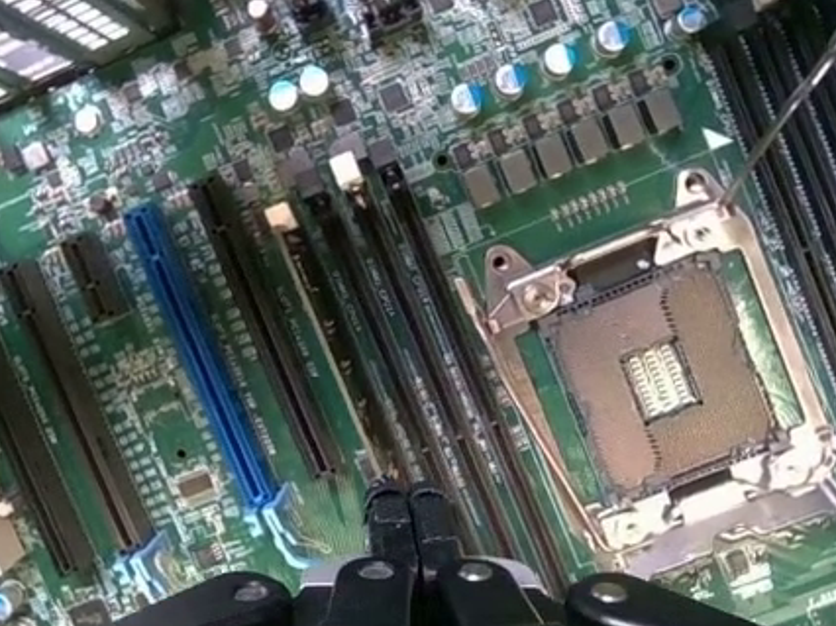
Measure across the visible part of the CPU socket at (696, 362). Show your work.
True size ~ 7.7 cm
Edges: (529, 427), (791, 326)
Size in pixels = sqrt((791 - 529)**2 + (427 - 326)**2) = 281 px
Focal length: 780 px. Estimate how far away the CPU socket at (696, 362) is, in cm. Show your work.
Depth = focal length * true size / size in pixels = 780 * 7.7 / 281 = 21.4 cm
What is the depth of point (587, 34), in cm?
21.0
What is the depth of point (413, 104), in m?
0.215
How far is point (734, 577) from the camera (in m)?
0.218
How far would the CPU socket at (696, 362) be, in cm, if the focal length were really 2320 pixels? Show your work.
Depth = focal length * true size / size in pixels = 2320 * 7.7 / 281 = 63.6 cm
